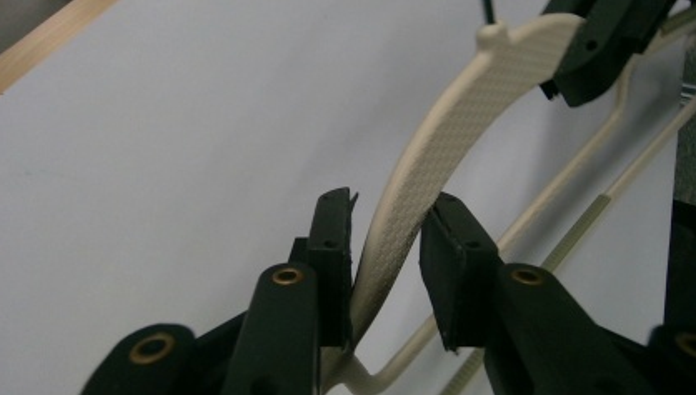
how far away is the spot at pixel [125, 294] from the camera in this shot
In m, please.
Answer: Its depth is about 0.209 meters.
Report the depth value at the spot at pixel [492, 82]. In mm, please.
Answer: Close to 103 millimeters.
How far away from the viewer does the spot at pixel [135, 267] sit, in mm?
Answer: Depth: 218 millimeters.
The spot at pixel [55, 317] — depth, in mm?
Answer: It's roughly 207 millimeters from the lens.
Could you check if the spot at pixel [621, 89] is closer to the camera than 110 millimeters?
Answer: no
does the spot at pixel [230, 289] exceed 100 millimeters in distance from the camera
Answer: yes
